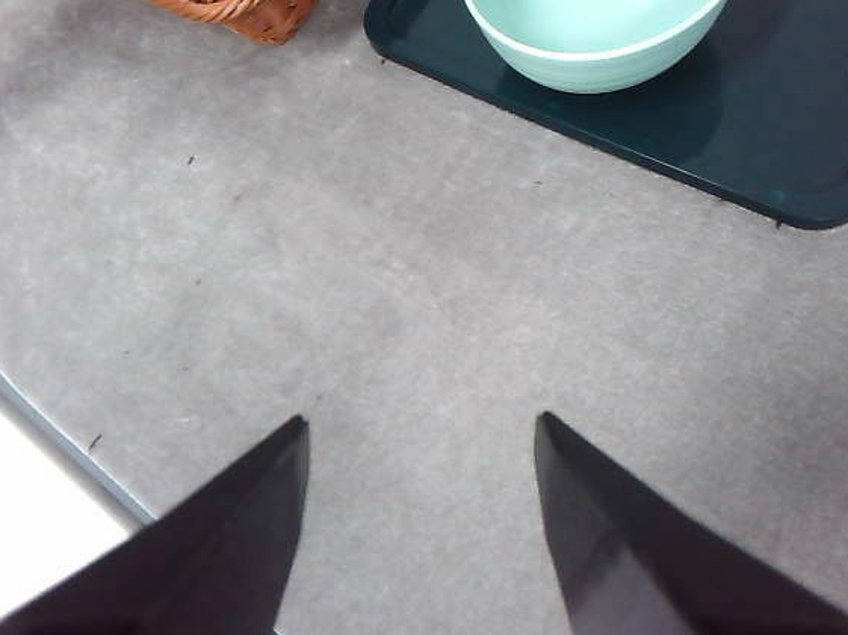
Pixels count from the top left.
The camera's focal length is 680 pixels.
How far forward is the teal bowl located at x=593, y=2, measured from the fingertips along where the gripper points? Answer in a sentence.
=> The remaining forward travel before the fingers are even with the teal bowl located at x=593, y=2 is 10.7 inches.
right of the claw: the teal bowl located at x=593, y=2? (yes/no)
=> yes
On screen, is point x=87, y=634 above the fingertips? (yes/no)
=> No.
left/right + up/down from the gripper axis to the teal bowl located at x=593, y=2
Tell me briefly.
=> Move 3.5 inches to the right and 2.9 inches up.
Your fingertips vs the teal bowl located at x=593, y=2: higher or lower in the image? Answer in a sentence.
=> The fingertips are lower in the image.
